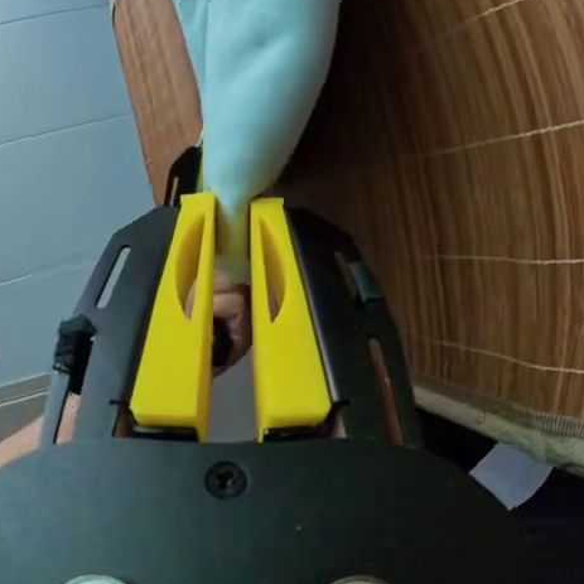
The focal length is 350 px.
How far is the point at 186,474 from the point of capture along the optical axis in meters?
0.051

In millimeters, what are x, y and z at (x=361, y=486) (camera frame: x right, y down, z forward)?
(12, 32, 54)

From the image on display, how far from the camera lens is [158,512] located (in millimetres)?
47

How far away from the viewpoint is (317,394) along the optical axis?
0.072 metres

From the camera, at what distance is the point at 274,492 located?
5.2 centimetres

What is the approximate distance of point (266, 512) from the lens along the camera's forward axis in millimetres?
50

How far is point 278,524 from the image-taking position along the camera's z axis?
49mm

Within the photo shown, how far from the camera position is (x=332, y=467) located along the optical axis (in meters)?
0.056

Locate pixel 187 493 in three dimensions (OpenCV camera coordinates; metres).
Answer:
(-0.015, 0.032, 0.049)

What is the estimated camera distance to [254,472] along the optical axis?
0.053m

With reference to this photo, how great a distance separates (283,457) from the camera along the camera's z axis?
0.056 meters
